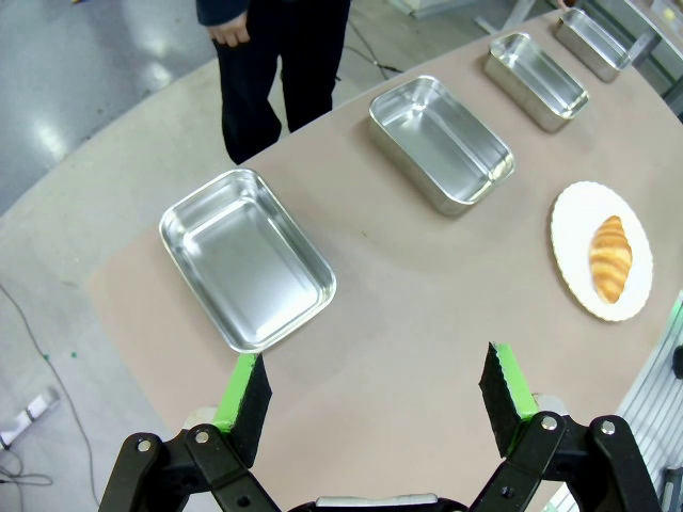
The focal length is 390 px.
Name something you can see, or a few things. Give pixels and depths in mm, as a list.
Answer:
- plate (570,214): 502 mm
- pan (248,260): 435 mm
- tabletop (407,321): 437 mm

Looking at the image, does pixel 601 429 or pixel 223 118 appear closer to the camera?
pixel 601 429

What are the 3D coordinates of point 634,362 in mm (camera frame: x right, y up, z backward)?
(444, -152, -454)

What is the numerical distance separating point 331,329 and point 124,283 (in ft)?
0.83

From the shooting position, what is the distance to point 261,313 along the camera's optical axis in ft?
1.38

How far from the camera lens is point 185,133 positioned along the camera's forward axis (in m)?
1.50

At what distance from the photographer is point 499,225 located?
19.34 inches

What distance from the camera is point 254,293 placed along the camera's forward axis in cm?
42.6

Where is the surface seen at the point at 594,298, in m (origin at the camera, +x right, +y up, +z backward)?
(0.357, -0.051, -0.463)

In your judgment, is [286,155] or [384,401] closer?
[384,401]

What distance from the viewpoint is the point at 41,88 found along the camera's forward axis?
1.49m

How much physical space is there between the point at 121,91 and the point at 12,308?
112.3 centimetres

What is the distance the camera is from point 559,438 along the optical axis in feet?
0.27

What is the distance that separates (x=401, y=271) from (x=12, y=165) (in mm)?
1969

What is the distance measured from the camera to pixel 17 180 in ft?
4.40

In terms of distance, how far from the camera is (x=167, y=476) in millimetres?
86

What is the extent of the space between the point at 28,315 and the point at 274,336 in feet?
4.69

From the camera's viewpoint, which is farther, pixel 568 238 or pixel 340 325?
pixel 568 238
